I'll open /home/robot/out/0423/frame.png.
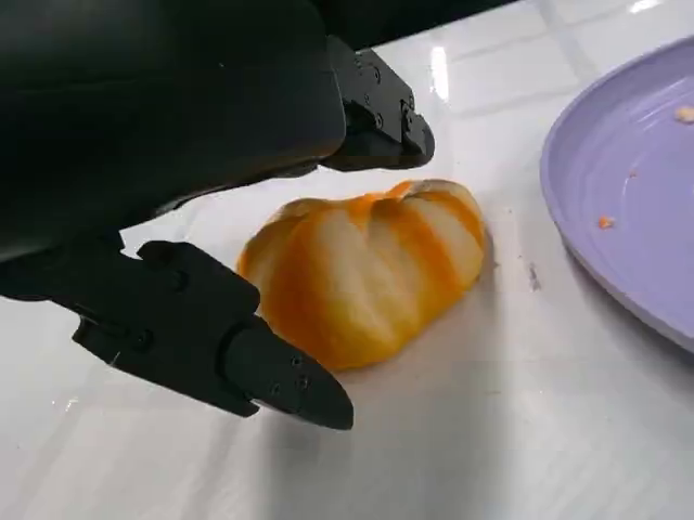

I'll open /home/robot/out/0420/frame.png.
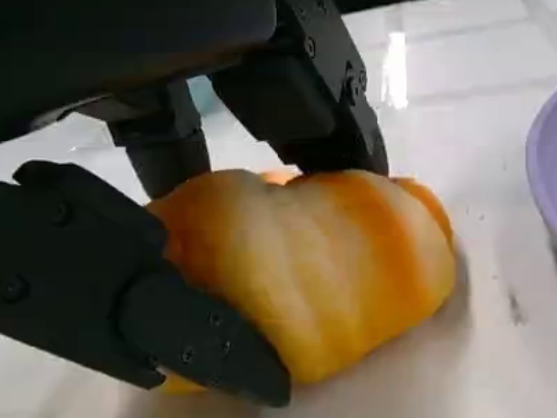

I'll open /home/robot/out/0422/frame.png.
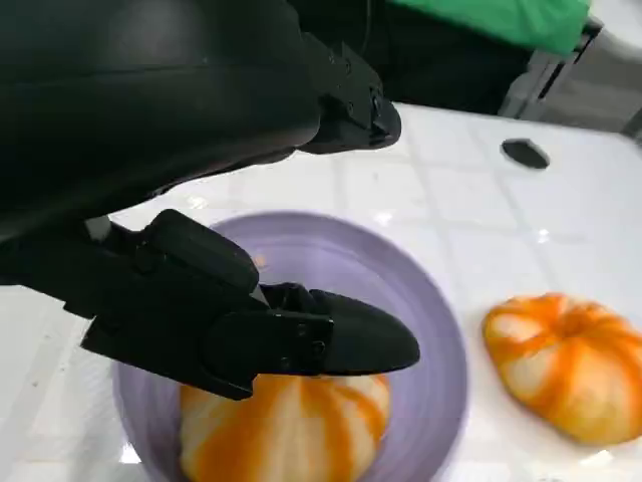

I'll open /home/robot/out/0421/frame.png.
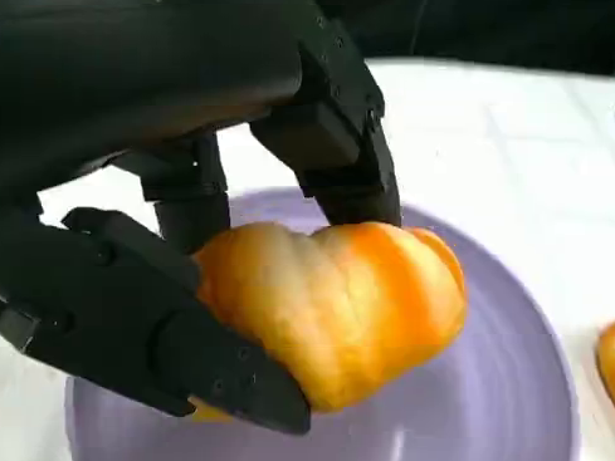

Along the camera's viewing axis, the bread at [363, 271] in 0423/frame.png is 14.6cm out.
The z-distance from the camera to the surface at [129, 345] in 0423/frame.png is 8.1cm.
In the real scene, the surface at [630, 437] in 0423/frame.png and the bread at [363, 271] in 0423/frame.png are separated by 9.1cm, point to point.
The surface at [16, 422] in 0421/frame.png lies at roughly 19.2cm from the camera.
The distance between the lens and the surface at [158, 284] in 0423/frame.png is 8.4cm.
